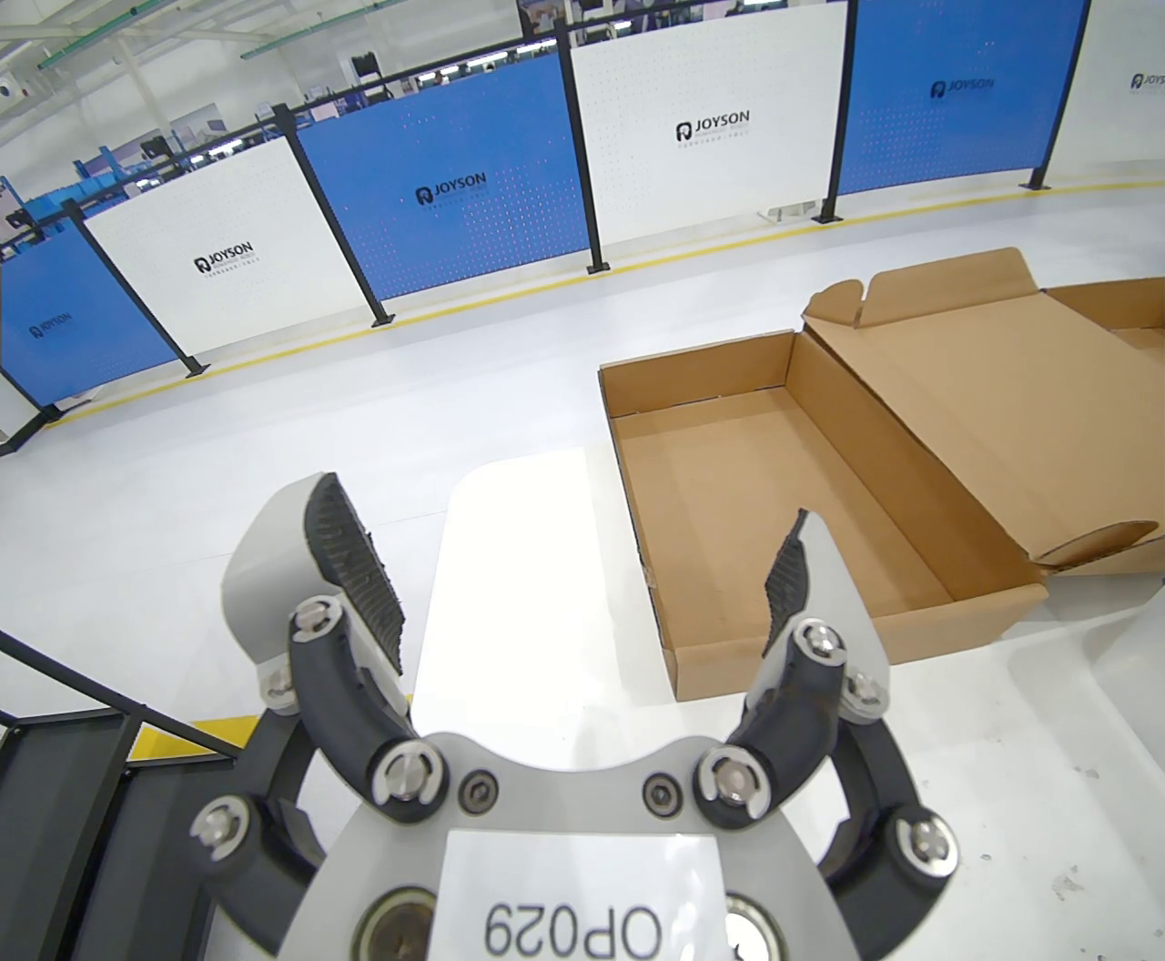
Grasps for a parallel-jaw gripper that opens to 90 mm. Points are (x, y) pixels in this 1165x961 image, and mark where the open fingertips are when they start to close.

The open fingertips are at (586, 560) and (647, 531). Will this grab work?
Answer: No

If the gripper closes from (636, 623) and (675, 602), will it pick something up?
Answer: Yes

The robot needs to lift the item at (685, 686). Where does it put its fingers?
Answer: [[633, 609], [673, 588]]

